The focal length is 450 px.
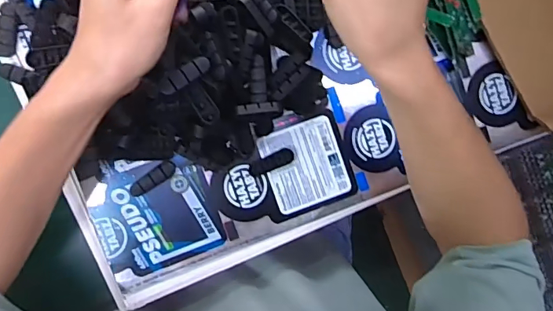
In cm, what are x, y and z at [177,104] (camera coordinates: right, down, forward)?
(-8.7, -4.5, 38.9)

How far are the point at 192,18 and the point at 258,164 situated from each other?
153 millimetres

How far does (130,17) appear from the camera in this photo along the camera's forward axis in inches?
10.67

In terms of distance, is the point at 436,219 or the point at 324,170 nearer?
the point at 436,219

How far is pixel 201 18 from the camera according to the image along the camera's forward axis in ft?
1.269

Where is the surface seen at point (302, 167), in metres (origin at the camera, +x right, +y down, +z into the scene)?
(0.027, 0.013, 0.461)

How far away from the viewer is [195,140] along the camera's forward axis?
0.387 metres

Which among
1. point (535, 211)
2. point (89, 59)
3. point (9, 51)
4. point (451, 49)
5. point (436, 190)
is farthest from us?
point (535, 211)

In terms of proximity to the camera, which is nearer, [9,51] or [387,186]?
[9,51]

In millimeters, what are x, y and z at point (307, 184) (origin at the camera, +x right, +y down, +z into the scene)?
(32, 31, 462)

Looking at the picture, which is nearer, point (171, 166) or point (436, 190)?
point (436, 190)

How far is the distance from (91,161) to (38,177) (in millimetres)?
92

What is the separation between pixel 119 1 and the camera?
0.268m

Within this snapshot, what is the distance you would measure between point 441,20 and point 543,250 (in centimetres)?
71.2

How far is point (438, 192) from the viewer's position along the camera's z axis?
0.365 metres

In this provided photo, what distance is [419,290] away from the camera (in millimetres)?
408

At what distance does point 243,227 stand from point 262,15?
20.8 centimetres

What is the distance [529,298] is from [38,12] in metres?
0.476

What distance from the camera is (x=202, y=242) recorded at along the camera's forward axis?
0.447m

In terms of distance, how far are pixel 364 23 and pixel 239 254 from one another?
11.22 inches

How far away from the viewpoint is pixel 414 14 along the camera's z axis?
0.254m

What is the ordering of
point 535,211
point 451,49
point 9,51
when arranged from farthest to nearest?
point 535,211 > point 451,49 > point 9,51

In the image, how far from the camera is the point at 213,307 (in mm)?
443
